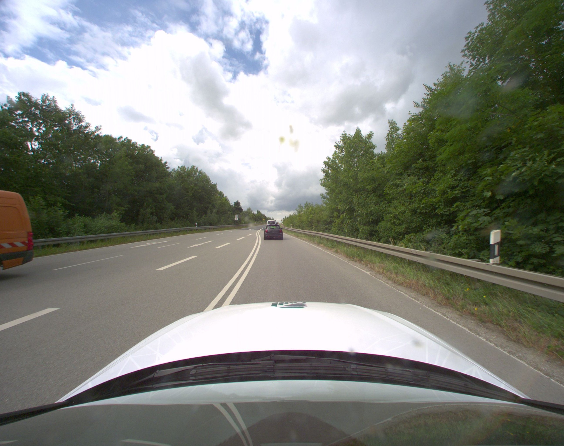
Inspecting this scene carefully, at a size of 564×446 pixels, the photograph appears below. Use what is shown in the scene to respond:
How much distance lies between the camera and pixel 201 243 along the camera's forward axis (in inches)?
635

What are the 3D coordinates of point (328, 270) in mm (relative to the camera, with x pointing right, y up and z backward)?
(1337, -1503, -6583)

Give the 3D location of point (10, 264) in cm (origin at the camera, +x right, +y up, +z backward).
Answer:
(-805, -123, -617)

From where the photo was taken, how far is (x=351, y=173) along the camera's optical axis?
1341cm

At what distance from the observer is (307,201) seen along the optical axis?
101 feet

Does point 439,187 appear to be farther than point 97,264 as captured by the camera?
No

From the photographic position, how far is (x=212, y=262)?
27.1 feet

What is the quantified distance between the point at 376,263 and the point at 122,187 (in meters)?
28.4

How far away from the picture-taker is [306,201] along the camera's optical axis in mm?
30693

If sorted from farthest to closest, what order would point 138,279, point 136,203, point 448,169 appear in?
point 136,203 > point 448,169 > point 138,279

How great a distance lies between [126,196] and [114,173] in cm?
695

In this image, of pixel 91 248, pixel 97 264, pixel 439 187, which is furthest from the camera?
pixel 91 248

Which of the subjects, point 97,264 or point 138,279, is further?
point 97,264

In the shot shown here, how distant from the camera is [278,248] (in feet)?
40.9

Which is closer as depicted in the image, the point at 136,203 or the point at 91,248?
the point at 91,248

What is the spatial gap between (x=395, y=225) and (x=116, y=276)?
10.6m

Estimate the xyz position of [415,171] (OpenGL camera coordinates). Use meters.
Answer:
(6.01, 2.31, -9.82)

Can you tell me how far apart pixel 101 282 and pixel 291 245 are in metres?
10.2

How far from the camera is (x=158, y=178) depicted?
30807 millimetres

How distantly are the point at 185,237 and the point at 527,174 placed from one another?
2288 centimetres

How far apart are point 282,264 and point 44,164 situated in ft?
78.7

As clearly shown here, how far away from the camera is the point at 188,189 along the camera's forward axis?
38826mm

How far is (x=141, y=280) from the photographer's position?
5792 millimetres
